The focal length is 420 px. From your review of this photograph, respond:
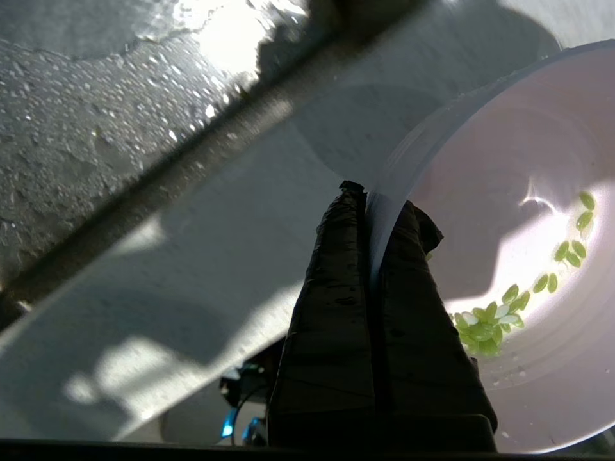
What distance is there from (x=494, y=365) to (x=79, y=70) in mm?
427

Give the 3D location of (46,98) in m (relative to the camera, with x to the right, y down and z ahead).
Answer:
(-0.251, -0.127, 0.413)

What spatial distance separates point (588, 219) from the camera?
0.530 ft

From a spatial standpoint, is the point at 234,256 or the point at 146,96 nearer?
the point at 234,256

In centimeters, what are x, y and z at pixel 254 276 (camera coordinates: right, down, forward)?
(-2.9, 2.6, 23.3)

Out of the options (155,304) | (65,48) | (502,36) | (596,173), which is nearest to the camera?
(596,173)

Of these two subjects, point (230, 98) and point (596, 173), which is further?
point (230, 98)

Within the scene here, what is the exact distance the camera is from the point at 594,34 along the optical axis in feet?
0.642

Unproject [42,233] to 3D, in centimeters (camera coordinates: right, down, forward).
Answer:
(-28.9, 0.3, 46.6)

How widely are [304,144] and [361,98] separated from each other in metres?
0.035

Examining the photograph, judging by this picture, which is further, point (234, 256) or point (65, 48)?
point (65, 48)

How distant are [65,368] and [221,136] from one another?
24.6 centimetres

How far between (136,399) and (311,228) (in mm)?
156

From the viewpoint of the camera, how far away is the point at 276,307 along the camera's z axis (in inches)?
9.49

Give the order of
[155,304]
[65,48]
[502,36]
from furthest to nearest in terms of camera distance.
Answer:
[65,48]
[155,304]
[502,36]

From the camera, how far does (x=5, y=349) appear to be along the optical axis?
0.804 ft

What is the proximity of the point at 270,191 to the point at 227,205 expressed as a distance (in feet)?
0.077

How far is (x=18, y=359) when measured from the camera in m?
0.247

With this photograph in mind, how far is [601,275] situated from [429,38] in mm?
127

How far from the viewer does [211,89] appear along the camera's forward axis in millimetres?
407

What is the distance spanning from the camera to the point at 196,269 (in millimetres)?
229

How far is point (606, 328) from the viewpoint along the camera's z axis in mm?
159

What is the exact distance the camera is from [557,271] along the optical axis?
0.168 meters
